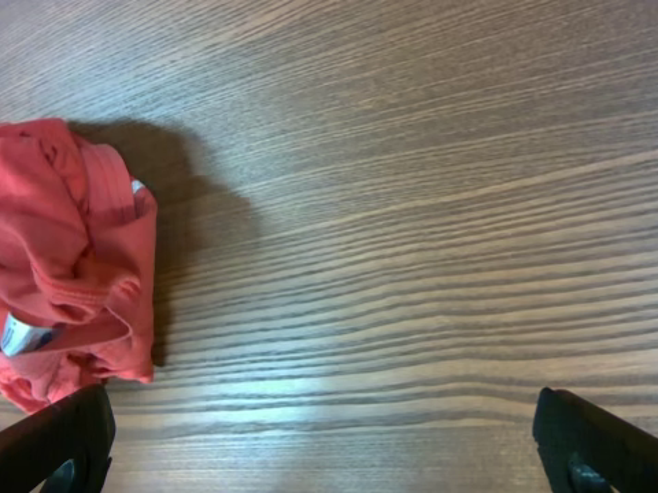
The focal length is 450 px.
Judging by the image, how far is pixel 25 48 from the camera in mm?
325

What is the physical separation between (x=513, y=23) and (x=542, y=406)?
0.201 meters

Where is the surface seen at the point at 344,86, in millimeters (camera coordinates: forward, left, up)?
(257, -9, 93)

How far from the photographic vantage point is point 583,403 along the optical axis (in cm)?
8.2

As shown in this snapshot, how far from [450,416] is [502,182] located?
154 mm

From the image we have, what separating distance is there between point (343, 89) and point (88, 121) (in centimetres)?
19.4

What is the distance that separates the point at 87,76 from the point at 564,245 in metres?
0.331

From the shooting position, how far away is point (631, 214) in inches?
8.89

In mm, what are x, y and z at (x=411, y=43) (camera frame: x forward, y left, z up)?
(240, -45, 111)

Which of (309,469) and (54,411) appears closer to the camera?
(54,411)

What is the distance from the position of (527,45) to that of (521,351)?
0.169 metres

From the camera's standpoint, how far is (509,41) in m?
0.225

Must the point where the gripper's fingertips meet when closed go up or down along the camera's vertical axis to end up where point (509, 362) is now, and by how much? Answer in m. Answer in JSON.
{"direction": "down", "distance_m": 0.035}

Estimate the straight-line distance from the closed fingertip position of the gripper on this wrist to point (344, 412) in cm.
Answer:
23.4

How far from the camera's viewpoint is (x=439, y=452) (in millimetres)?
298

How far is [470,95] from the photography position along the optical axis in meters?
0.237

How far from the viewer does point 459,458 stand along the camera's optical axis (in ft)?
0.963

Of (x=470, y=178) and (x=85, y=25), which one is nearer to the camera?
(x=470, y=178)

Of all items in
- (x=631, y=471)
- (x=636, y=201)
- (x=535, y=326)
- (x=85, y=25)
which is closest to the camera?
(x=631, y=471)

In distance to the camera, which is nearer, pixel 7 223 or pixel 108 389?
pixel 7 223

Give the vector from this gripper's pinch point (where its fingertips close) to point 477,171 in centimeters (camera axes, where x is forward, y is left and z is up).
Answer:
(15.0, -8.2, 7.6)

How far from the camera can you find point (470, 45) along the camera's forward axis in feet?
0.756

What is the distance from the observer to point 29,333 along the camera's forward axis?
0.274 m

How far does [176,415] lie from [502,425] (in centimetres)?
25.3

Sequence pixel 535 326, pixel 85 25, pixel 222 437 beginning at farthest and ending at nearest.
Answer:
pixel 222 437, pixel 85 25, pixel 535 326

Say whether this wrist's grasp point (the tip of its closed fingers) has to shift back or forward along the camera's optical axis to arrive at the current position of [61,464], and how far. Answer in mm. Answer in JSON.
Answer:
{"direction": "back", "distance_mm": 18}

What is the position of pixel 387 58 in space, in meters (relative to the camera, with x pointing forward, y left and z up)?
(0.246, -0.032, 0.105)
